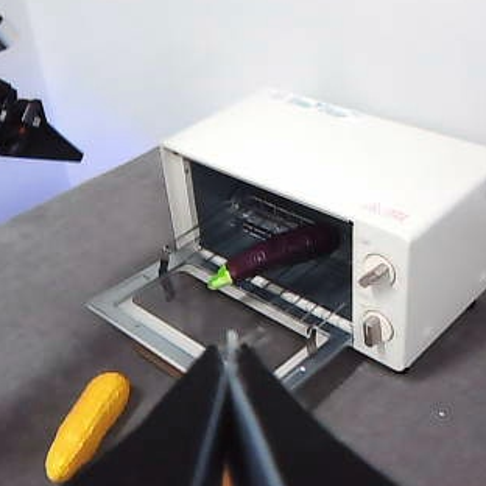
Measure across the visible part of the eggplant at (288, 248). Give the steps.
Real span ≈ 14.9 cm
Endpoints: (219, 270), (336, 233)
Span in pixels = √((336 - 219)² + (270 - 233)²) = 123 px
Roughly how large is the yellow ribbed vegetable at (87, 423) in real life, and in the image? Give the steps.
Real span ≈ 12.8 cm
Endpoints: (52, 478), (120, 374)
Span in pixels = √((120 - 52)² + (478 - 374)²) = 124 px
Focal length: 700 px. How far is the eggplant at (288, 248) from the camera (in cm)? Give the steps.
Distance from the camera = focal length · real span / span in pixels = 700 · 14.9 / 123 = 84.8 cm
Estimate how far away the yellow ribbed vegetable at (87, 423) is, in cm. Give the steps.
Distance from the camera = focal length · real span / span in pixels = 700 · 12.8 / 124 = 72.3 cm
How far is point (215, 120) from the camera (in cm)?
91.0
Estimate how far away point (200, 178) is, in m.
0.898
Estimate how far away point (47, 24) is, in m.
1.584
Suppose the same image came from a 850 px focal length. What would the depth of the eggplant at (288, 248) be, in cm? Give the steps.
Distance from the camera = focal length · real span / span in pixels = 850 · 14.9 / 123 = 103.0 cm
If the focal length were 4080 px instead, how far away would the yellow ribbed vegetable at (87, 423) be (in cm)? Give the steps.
Distance from the camera = focal length · real span / span in pixels = 4080 · 12.8 / 124 = 421.2 cm
